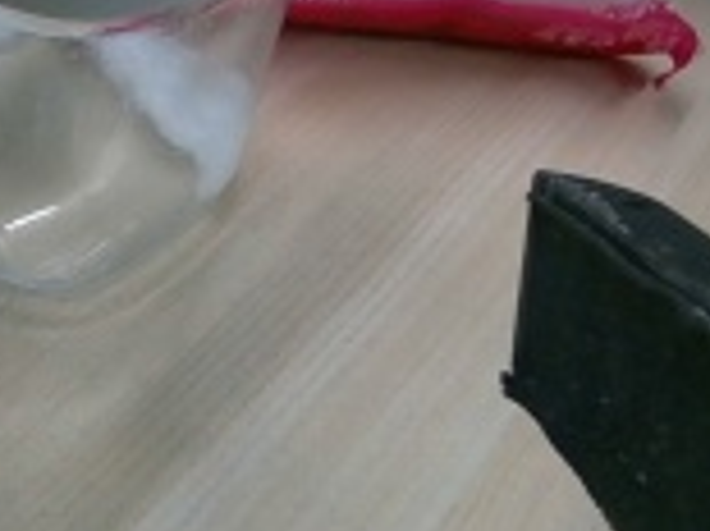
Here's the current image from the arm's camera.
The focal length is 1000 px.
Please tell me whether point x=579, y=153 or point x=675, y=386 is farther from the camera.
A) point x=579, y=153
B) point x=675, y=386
A
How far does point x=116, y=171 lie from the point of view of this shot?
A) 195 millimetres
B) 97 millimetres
A
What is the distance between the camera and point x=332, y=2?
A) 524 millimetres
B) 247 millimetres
B
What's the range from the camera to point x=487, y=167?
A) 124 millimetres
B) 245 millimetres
B
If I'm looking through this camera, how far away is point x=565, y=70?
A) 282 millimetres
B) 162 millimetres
A
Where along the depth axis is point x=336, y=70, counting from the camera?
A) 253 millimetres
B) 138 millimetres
A
